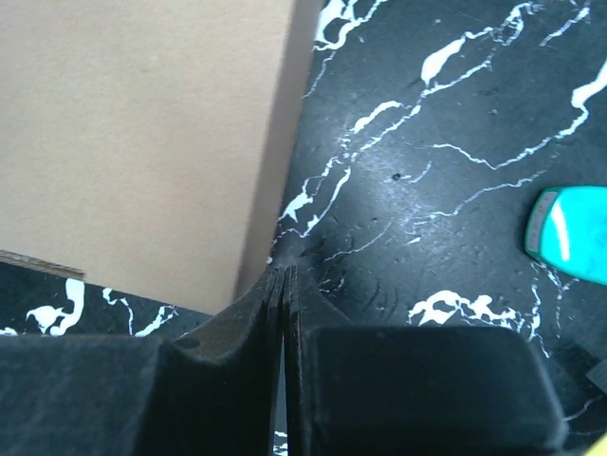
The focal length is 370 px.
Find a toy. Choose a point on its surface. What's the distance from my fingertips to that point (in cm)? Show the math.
Where the fingertips would meet: pixel (283, 273), depth ≈ 14.9 cm
Toy: pixel (565, 237), depth ≈ 16.6 cm
Ahead = object depth - fingertip depth = 16.6 - 14.9 = 1.7 cm
Right of the fingertips ≈ 12.6 cm
Down from the fingertips ≈ -1.4 cm
Distance = √(ahead² + right² + down²) = √(1.7² + 12.6² + (-1.4)²) = 12.8 cm
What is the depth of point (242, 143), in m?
0.136
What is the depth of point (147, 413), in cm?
2.9
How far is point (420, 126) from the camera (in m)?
0.187
